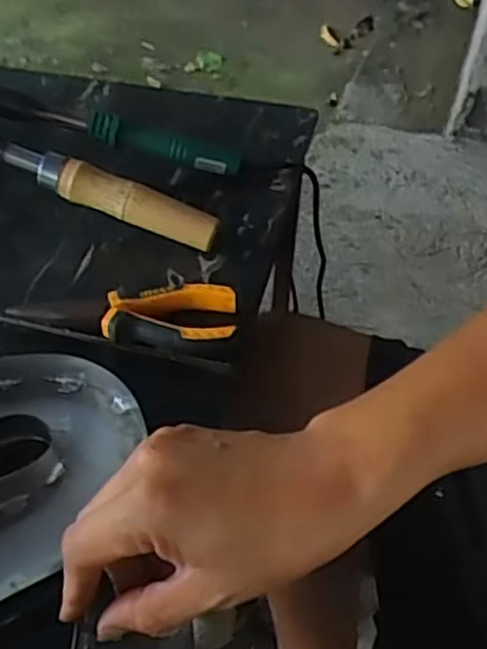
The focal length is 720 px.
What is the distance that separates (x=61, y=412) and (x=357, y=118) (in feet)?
5.576

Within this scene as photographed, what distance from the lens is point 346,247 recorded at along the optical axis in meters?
1.448

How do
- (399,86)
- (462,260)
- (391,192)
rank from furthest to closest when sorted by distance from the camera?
(399,86) → (391,192) → (462,260)

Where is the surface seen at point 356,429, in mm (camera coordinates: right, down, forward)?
(52, 48, 333)

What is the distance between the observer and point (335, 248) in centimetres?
143.8

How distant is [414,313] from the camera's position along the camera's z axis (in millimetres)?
1342

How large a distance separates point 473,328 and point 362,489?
4.37 inches

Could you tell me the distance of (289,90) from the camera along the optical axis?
2409 millimetres

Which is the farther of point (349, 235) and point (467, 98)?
point (467, 98)

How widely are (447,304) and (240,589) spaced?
3.708 ft

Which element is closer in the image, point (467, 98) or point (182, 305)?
point (182, 305)

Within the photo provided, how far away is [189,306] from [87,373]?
0.274ft

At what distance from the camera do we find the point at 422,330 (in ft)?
4.254

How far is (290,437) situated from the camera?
0.337 meters

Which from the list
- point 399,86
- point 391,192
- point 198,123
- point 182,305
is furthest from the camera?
point 399,86

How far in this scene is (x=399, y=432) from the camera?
324 mm

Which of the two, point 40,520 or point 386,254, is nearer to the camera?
point 40,520

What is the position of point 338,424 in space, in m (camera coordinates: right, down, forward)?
(0.044, 0.047, 0.339)

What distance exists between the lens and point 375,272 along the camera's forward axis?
141.1 centimetres

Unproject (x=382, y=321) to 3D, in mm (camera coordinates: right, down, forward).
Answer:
(248, -5, 1307)

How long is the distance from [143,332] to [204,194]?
16.2cm

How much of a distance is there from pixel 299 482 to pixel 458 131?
63.11 inches

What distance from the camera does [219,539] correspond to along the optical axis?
29.3 cm
